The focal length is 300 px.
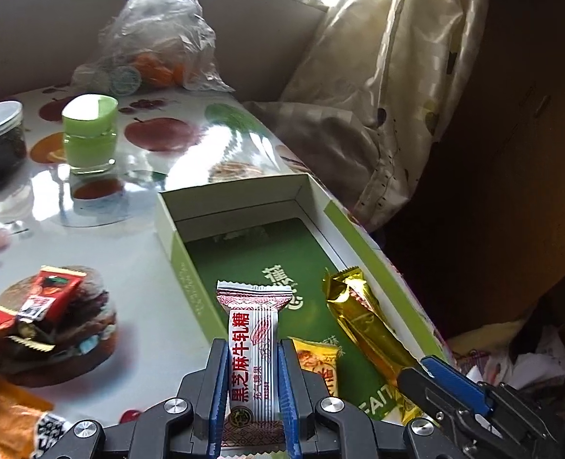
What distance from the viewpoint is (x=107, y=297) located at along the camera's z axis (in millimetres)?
169

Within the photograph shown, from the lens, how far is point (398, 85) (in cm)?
53.4

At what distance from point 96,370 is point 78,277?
0.207 feet

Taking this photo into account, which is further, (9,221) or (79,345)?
(9,221)

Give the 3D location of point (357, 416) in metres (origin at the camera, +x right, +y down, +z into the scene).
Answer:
(0.023, 0.051, 0.069)

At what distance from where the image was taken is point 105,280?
0.176m

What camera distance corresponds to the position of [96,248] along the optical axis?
19.0 cm

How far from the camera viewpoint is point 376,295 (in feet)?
0.798

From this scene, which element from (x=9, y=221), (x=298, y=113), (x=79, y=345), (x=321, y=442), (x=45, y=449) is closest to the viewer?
(x=321, y=442)

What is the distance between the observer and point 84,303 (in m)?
0.159

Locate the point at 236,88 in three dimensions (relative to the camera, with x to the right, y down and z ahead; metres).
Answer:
(-0.096, -0.323, 0.616)

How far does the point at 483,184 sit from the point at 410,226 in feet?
0.910

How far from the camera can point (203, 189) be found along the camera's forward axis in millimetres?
221

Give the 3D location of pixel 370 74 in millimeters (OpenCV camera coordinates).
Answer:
(211, -366, 609)

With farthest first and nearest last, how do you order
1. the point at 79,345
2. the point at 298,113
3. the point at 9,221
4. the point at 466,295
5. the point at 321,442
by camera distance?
the point at 466,295 → the point at 298,113 → the point at 9,221 → the point at 79,345 → the point at 321,442

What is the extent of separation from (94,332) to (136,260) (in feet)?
0.208

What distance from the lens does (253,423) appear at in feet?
0.303

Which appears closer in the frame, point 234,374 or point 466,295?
point 234,374

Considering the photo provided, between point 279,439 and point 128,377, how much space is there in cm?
10.4

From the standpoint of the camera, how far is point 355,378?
194 mm

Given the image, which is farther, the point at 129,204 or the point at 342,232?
the point at 342,232

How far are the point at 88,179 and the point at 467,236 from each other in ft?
3.014

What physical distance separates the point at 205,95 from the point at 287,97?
280mm
